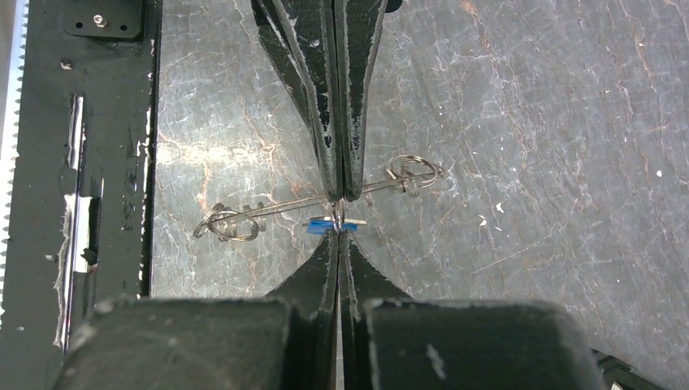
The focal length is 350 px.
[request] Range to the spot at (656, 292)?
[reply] about 38.2 centimetres
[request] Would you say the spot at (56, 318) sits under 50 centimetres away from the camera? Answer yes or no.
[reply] yes
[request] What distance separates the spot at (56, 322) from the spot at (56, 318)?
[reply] about 0.3 centimetres
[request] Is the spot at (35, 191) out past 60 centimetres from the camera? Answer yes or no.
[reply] no
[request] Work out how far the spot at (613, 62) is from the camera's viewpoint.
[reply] about 41.1 centimetres
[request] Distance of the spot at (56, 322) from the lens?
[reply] about 30.8 centimetres
